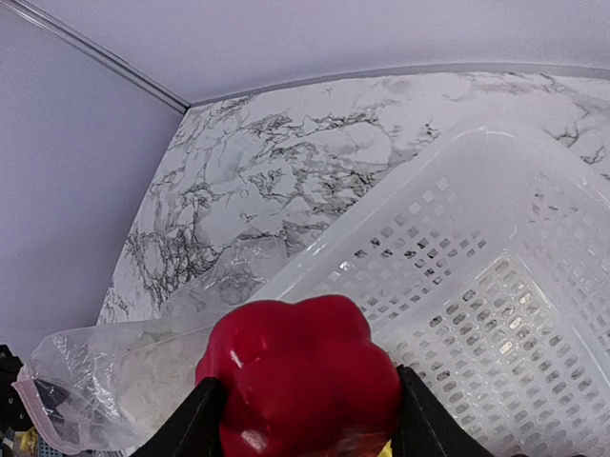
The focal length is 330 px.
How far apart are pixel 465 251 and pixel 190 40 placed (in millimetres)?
549

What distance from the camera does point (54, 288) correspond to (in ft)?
2.214

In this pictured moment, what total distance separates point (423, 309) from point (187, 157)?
555mm

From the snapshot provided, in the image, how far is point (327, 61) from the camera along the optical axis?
416 mm

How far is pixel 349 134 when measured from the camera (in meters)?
0.360

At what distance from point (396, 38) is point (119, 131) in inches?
27.63

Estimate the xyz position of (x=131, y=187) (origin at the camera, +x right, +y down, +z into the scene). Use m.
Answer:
(-0.435, -0.102, 0.782)

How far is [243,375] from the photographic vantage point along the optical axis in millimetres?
74

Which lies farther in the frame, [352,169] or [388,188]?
[352,169]

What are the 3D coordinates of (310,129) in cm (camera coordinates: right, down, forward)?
(1.7, -12.5, 40.9)

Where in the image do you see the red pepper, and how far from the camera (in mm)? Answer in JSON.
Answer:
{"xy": [300, 375], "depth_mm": 72}

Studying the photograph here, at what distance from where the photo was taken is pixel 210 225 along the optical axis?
48.0 cm

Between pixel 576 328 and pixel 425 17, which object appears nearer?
pixel 576 328

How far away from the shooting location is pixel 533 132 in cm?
12.8

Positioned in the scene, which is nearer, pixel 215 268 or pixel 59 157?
pixel 215 268

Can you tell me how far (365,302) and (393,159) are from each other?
0.157m

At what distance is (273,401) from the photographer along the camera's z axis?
0.068m

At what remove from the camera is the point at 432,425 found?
62 millimetres
